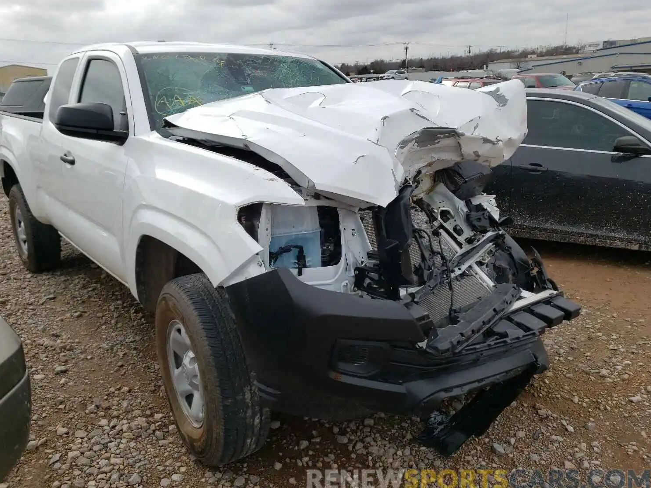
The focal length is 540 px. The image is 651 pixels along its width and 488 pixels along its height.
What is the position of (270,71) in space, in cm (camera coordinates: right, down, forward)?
(-37, -116, 361)

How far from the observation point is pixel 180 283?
2358mm

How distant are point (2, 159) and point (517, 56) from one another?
68.3m

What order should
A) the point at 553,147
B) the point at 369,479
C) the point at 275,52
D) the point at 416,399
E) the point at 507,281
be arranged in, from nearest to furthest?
the point at 416,399, the point at 369,479, the point at 507,281, the point at 275,52, the point at 553,147

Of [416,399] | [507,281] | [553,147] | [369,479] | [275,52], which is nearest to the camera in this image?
[416,399]

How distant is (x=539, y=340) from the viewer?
2467 millimetres

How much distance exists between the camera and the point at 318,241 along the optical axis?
2.21m

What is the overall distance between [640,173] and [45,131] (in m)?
4.77

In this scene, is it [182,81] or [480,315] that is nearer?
[480,315]

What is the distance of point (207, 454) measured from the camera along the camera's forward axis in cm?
231

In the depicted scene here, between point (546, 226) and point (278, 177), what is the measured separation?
354cm

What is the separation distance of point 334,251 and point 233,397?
718mm

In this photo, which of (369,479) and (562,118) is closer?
(369,479)

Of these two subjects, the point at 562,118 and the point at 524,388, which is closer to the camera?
the point at 524,388

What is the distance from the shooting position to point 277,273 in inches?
75.2

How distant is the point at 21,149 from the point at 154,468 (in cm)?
313

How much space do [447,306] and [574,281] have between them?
8.65ft

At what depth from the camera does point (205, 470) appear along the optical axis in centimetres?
245

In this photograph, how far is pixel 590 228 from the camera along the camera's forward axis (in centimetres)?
476

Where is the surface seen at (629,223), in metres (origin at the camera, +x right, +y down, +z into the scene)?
(2.59, -0.18, 4.60)

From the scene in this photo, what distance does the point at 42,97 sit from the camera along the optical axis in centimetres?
590

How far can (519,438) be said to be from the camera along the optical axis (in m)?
2.66

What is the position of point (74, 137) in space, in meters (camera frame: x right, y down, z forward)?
(-1.61, -0.68, 3.41)
